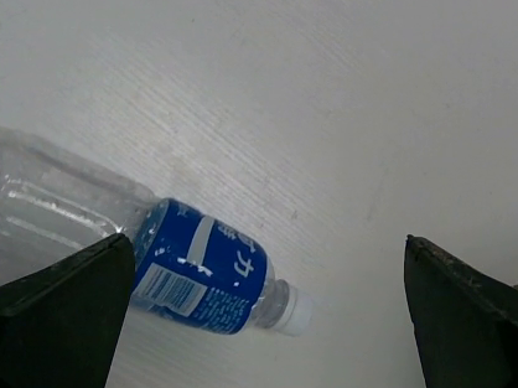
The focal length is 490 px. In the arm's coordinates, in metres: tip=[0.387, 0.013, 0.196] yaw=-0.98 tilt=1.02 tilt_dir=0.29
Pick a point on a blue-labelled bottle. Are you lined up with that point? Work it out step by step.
Blue-labelled bottle: at (25, 198)
Going straight down, the gripper lands at: (179, 237)
Gap right in the picture ~ -0.077 m
Gap up in the picture ~ 0.022 m
Picture right, in the arm's axes = (cos(yaw), sin(yaw)) = (cos(-0.98), sin(-0.98)) = (0.557, -0.830)
Picture up, in the arm's axes = (-sin(yaw), cos(yaw)) = (0.830, 0.557)
Move = gap right * picture right + gap up * picture up = -0.077 * (0.557, -0.830) + 0.022 * (0.830, 0.557) = (-0.025, 0.076) m
Goal = tip + move = (0.387, 0.013) + (-0.025, 0.076) = (0.362, 0.089) m
Length of the move = sqrt((-0.025)**2 + 0.076**2) = 0.080 m
Lined up (within 0.02 m)? 0.080 >= 0.02, so no
